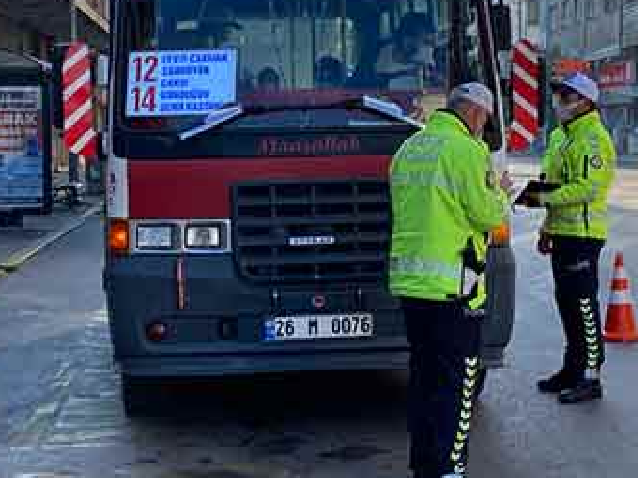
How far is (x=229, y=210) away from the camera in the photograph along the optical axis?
662cm

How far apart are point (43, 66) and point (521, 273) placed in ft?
29.4

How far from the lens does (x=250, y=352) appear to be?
21.8 feet

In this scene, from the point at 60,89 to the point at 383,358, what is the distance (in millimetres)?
2533

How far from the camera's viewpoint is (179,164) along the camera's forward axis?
6619 mm

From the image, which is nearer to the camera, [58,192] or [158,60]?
[158,60]

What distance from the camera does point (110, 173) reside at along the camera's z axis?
6.84m

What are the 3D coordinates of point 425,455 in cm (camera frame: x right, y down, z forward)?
(47, 95, 566)

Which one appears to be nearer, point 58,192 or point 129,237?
point 129,237

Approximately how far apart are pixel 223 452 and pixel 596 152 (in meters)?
2.78

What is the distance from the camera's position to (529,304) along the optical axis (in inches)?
472

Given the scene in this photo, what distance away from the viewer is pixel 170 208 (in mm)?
6620

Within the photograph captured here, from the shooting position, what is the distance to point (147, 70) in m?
6.94

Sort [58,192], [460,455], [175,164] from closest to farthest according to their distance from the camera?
1. [460,455]
2. [175,164]
3. [58,192]

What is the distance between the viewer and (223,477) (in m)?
6.11

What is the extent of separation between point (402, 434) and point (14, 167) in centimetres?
1465

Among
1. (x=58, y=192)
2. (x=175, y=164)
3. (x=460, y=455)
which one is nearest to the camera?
(x=460, y=455)

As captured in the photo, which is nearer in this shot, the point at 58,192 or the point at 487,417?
the point at 487,417

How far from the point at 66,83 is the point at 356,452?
8.98 ft

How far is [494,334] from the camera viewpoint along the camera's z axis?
680cm

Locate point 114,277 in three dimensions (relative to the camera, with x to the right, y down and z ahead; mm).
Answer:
(-1052, 197, 6676)

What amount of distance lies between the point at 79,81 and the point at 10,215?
13.6 metres

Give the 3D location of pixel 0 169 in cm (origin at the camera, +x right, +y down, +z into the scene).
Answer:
(-498, -109, 2034)
